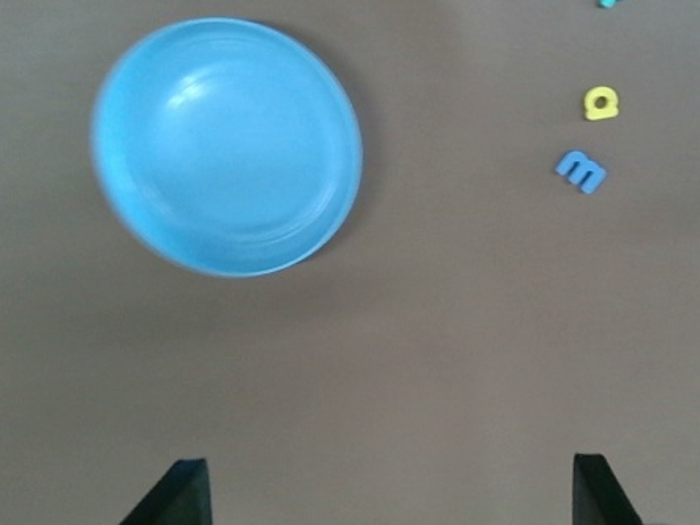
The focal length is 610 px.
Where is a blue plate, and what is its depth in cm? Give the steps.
Position in the image: (226, 141)
Edges: (92, 147), (361, 147)
Apparent span = 361 − 92 = 269 px
Physical span ≈ 20.2 cm
Distance = focal length × physical span / apparent span = 610 × 20.2 / 269 = 45.8 cm
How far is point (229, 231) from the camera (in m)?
0.502
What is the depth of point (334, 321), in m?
0.536
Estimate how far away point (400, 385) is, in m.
0.558
